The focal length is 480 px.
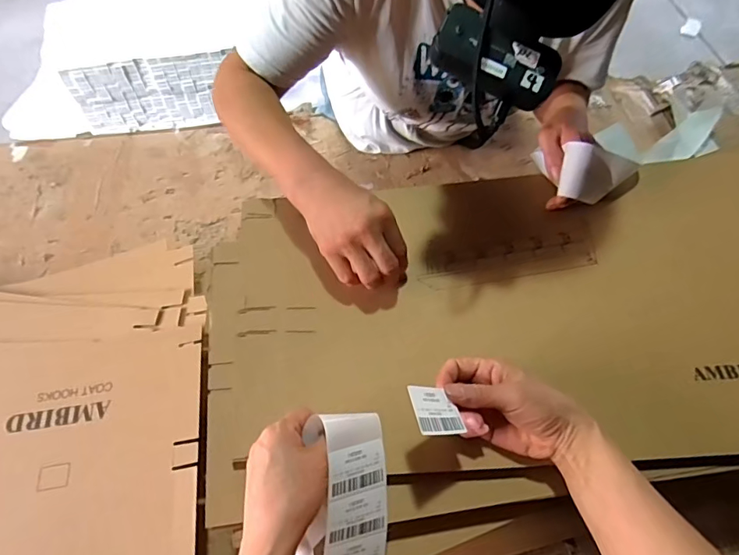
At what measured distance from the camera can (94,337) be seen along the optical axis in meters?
0.655

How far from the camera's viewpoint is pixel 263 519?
1.183 ft

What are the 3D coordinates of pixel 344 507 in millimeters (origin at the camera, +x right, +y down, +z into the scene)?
(-21, 197, 412)

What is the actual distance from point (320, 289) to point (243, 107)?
0.226 meters

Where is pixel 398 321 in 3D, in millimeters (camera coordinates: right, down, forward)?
(31, 47, 516)

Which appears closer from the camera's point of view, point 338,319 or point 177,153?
point 338,319

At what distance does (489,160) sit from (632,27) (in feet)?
5.196

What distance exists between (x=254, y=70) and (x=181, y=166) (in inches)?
15.23

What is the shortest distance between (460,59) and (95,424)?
577 millimetres

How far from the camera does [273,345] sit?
0.497 meters

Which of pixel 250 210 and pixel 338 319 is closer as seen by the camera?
pixel 338 319

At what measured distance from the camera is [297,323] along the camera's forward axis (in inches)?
20.11

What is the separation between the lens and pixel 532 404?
0.405m

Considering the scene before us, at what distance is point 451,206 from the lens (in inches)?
22.86

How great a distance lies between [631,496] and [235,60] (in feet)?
1.943

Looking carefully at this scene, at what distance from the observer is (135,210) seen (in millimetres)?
842

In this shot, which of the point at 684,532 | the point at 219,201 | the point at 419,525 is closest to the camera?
the point at 684,532

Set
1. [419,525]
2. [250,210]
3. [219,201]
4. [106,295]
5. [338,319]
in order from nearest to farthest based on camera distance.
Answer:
[419,525] → [338,319] → [250,210] → [106,295] → [219,201]

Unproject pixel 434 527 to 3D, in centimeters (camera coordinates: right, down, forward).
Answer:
(6.2, 24.0, 46.2)

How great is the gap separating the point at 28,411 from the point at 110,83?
1271 mm

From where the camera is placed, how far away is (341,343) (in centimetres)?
50.6

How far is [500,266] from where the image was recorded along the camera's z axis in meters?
0.546

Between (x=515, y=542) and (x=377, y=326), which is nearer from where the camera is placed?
(x=377, y=326)
